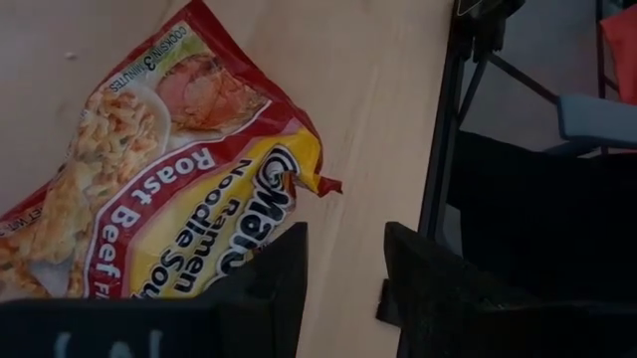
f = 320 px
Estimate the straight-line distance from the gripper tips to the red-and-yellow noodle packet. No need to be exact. About 7 cm straight-line.
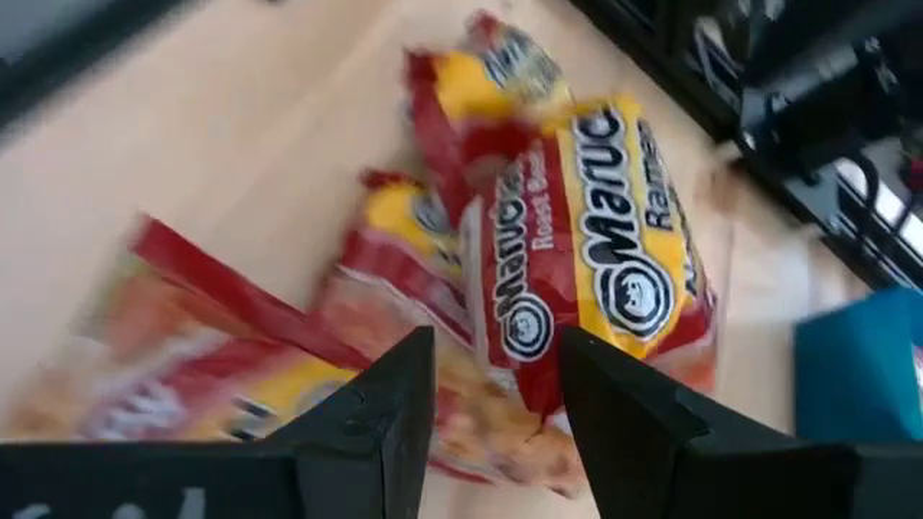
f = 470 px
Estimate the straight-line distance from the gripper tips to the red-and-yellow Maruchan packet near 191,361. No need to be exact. About 7 cm straight-line.
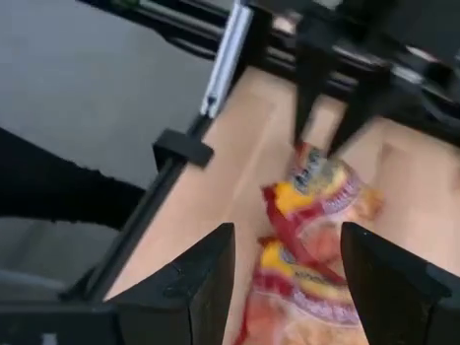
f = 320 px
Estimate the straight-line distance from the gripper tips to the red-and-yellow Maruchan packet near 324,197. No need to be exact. About 17 cm straight-line.
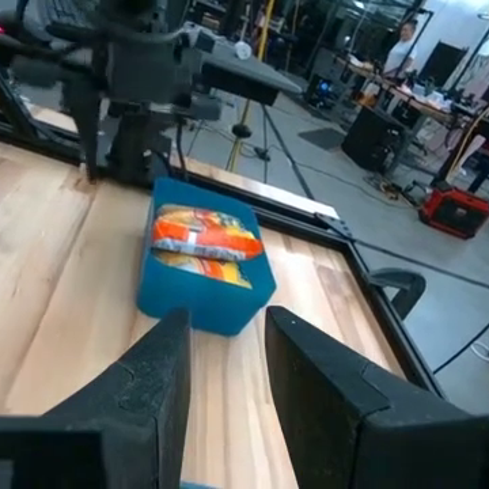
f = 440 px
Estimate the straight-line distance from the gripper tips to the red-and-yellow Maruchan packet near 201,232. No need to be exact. About 34 cm straight-line.
